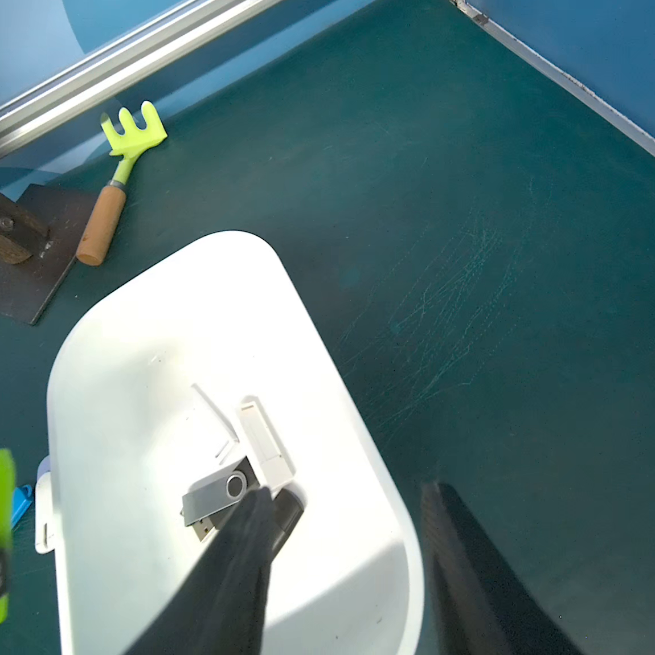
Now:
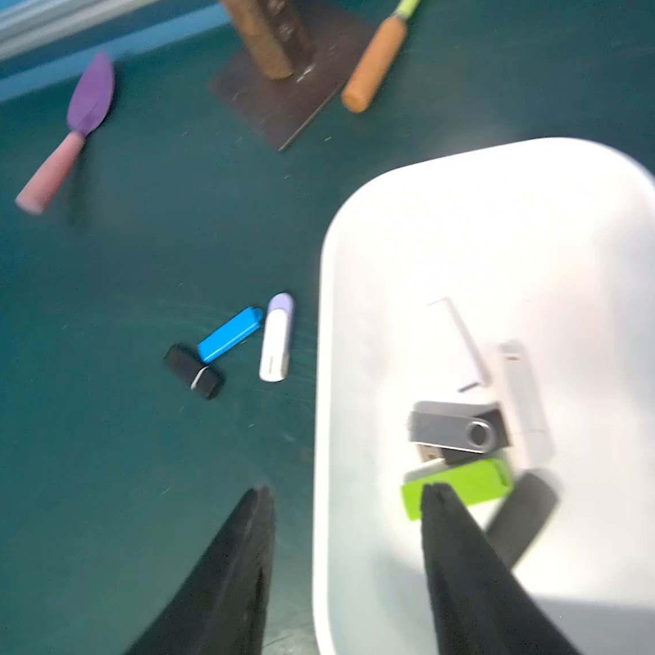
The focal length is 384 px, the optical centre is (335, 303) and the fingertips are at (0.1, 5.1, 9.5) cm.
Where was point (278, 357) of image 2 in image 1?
[52, 520]
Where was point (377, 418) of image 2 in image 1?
[155, 521]
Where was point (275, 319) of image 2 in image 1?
[43, 484]
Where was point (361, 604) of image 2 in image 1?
out of view
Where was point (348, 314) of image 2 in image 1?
[94, 439]
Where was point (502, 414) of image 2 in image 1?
[248, 458]
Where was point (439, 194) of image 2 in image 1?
[147, 306]
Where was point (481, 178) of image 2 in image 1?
[172, 282]
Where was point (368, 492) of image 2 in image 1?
[152, 596]
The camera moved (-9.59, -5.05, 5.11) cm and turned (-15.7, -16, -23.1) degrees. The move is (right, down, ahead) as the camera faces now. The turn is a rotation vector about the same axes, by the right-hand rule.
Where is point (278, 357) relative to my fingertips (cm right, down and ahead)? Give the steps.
Match in image 1: (52, 520)
Lens distortion: small
With the camera's turn undone = (52, 520) rotated by (15.7, 16, 23.1) degrees = (174, 299)
Disparity in x = 174 − 278 = -104 px
Pixels from centre = 174 − 335 = -161 px
Depth = (focal length × move right − pixels from centre × move ahead) ÷ disparity = (384 × (-9.59) − (-161) × 5.11) ÷ (-104) = (-3682.56 − (-822.71)) ÷ (-104) = -2859.85 ÷ (-104) = 27.5 cm
Right of the camera ≈ -4.1 cm
Down from the camera ≈ 3.6 cm
Offset = (right, down, depth) − fingertips = (-4.1, 3.6, 27.5) − (0.1, 5.1, 9.5) = (-4.2, -1.5, 18.0) cm
Between the fingers? no
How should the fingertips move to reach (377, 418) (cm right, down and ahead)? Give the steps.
Match in image 1: (155, 521)
Lens distortion: small
With the camera's turn undone = (155, 521) rotated by (15.7, 16, 23.1) degrees = (242, 335)
Disparity in x = 242 − 377 = -135 px
Pixels from centre = 242 − 335 = -93 px
Depth = (focal length × move right − pixels from centre × move ahead) ÷ disparity = (384 × (-9.59) − (-93) × 5.11) ÷ (-135) = (-3682.56 − (-475.23)) ÷ (-135) = -3207.33 ÷ (-135) = 23.8 cm
Right of the camera ≈ 2.6 cm
Down from the camera ≈ 6.6 cm
Offset = (right, down, depth) − fingertips = (2.6, 6.6, 23.8) − (0.1, 5.1, 9.5) = (2.5, 1.5, 14.3) cm
Between the fingers? no
